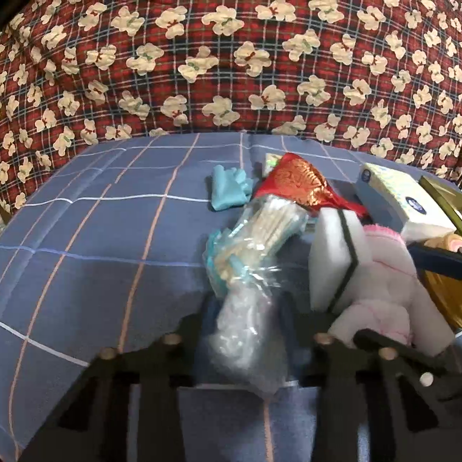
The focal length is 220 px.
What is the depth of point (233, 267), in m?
0.131
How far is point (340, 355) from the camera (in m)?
0.067
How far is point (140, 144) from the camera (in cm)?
36.4
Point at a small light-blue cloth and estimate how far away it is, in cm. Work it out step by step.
Pixel: (232, 188)
Endpoints: (212, 187), (252, 190)
Apparent span = √((252 - 212)² + (190 - 187)²) = 40 px
Actual span ≈ 4.2 cm
Distance = focal length × actual span / apparent span = 220 × 4.2 / 40 = 23.1 cm
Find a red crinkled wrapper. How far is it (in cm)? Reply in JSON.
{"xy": [295, 180], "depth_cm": 22.1}
